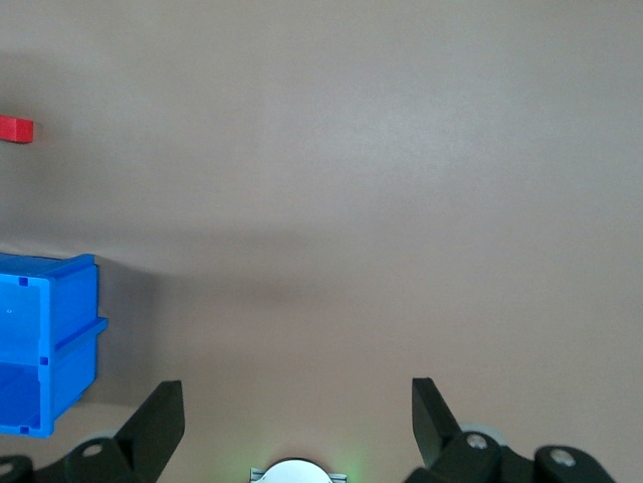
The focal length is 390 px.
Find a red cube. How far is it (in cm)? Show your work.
Pixel: (15, 129)
Edges: (14, 142), (18, 118)
Size in the image = √((18 − 14)² + (142 − 118)²) = 24 px
Real size ≈ 4.0 cm
Distance = focal length × real size ÷ size in the image = 390 × 4.0 ÷ 24 = 65.0 cm
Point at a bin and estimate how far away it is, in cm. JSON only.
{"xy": [50, 343], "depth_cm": 54.5}
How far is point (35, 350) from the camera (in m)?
0.698
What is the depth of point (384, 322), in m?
0.685
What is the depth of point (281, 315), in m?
0.690
